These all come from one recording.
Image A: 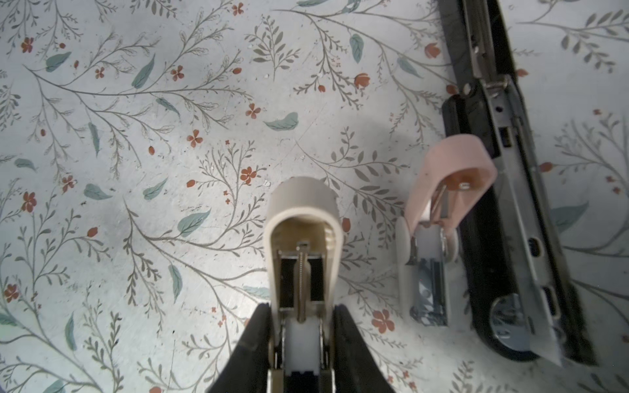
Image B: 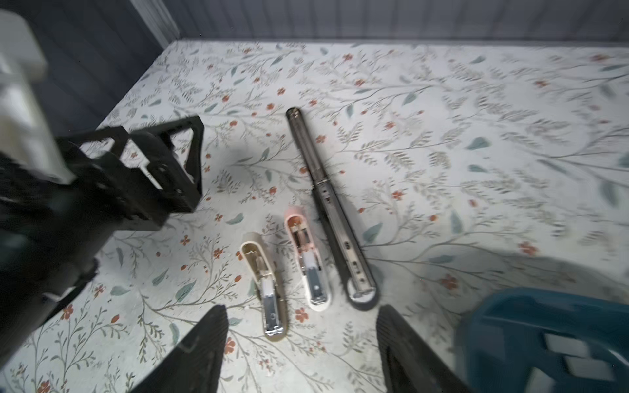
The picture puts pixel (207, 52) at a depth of 544mm.
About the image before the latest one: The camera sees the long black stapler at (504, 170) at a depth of 120mm.
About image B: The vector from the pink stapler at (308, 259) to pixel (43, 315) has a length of 198mm.
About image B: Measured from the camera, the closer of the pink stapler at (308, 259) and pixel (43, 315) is pixel (43, 315).
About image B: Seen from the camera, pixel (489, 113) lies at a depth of 318mm.
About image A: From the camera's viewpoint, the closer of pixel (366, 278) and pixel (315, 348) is pixel (315, 348).
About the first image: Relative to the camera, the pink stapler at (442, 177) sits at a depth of 88mm.
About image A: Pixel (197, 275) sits 171mm from the camera.
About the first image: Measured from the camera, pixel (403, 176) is 154mm away.
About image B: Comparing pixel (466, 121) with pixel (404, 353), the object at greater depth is pixel (466, 121).
